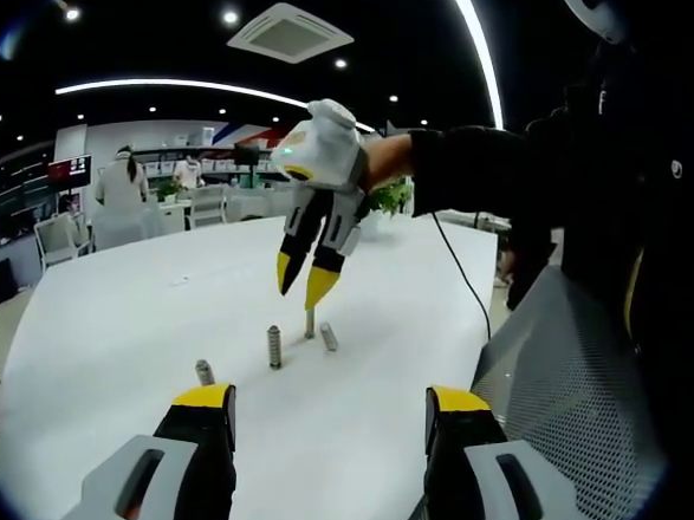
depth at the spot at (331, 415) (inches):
8.6
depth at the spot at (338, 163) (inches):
8.1
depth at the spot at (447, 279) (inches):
24.9
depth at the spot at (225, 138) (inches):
197.6
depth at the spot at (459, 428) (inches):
2.7
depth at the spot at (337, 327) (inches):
15.0
